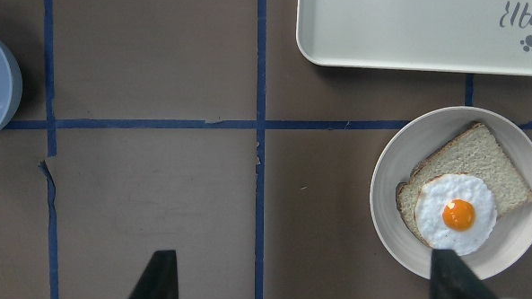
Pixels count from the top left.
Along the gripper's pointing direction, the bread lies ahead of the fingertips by 30.3 cm.
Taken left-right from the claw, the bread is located 21.4 cm right.
